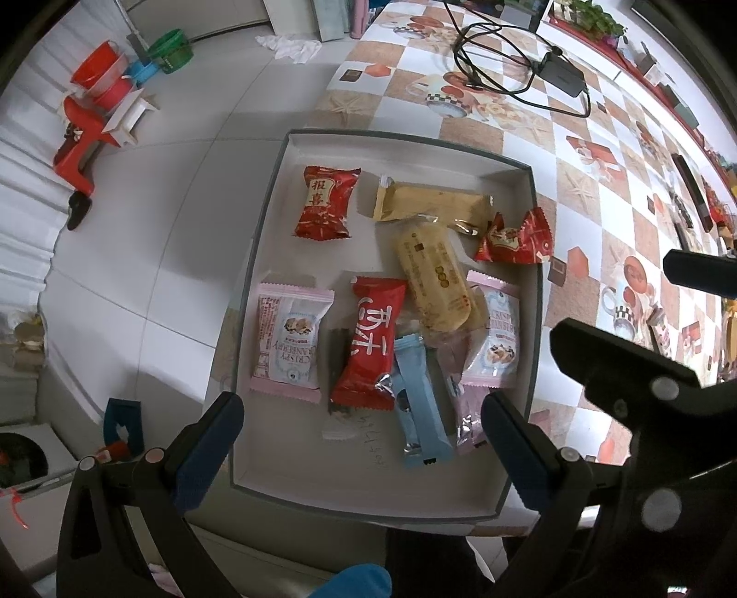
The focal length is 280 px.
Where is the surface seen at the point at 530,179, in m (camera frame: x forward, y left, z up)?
(0.181, -0.137, 0.109)

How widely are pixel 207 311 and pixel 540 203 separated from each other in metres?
0.874

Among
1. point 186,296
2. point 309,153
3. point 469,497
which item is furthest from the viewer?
point 186,296

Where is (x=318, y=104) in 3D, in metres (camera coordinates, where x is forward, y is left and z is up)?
(0.229, 0.043, 0.214)

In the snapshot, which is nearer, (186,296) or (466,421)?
(466,421)

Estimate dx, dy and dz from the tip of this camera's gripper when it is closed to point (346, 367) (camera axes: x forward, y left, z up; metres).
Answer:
(0.048, 0.009, 0.001)

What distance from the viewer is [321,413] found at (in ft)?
0.647

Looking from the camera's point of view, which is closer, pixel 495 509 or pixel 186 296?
pixel 495 509

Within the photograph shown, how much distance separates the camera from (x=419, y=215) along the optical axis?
196 mm

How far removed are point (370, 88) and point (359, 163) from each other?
11.1cm

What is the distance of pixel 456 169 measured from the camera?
21.1 centimetres

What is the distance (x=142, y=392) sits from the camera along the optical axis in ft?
2.573

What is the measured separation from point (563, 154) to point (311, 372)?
1.093ft

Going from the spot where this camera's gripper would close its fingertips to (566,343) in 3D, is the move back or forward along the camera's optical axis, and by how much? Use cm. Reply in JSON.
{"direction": "back", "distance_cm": 6.4}

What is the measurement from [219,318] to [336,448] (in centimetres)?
72.9

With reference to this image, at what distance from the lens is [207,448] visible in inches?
2.91

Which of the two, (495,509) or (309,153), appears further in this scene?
(309,153)

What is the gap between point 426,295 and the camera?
0.183m

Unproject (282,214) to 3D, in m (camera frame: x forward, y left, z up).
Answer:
(0.213, 0.064, 0.081)

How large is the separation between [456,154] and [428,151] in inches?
0.90

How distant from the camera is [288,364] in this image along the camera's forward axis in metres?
0.187

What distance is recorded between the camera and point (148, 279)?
81.3cm

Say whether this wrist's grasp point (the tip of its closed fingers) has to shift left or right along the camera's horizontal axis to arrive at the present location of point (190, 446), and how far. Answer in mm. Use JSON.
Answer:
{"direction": "left", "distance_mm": 52}

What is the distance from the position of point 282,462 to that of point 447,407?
0.133m

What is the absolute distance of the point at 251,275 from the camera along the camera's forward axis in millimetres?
183

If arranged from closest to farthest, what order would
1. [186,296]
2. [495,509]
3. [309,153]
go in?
1. [495,509]
2. [309,153]
3. [186,296]

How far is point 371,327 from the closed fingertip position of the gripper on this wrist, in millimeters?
56
